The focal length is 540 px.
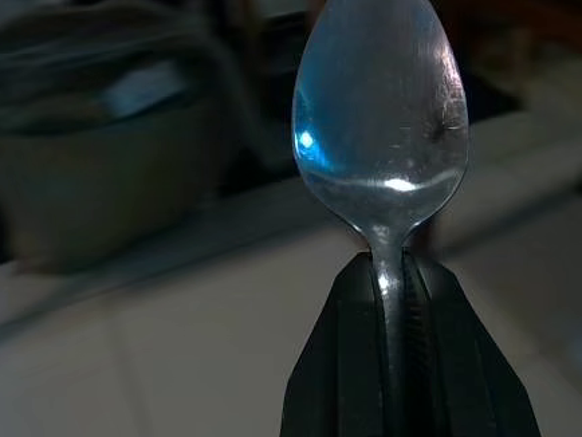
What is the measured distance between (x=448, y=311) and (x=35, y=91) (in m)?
1.026

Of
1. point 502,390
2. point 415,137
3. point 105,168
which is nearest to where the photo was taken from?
point 502,390

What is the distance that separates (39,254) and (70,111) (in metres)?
0.297

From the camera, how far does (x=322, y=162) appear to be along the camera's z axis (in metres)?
0.123

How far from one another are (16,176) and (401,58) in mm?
956

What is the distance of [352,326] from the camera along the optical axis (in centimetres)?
8.0

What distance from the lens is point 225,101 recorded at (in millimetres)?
1069

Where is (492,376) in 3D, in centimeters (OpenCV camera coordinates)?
(2.8, 2.2, 7.3)

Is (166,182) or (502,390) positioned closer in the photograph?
(502,390)

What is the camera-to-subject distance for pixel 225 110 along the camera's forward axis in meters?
1.071

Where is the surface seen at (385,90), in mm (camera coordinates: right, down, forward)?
(21, -29, 119)

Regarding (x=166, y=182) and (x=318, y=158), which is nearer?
(x=318, y=158)

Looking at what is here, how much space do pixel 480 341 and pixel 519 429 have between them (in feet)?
0.048

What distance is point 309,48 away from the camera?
13.1 centimetres

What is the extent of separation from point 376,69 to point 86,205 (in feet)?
3.080

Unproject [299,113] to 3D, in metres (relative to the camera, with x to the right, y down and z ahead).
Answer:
(0.002, -0.025, 0.128)

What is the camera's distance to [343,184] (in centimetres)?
12.0

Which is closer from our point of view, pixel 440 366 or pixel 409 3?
pixel 440 366

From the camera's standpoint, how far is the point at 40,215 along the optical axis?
987mm

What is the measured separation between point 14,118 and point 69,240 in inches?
9.31

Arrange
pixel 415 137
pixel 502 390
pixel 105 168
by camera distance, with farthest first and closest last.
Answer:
pixel 105 168 → pixel 415 137 → pixel 502 390

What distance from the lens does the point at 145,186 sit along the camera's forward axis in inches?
39.27

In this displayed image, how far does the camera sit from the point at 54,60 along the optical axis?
3.256 feet
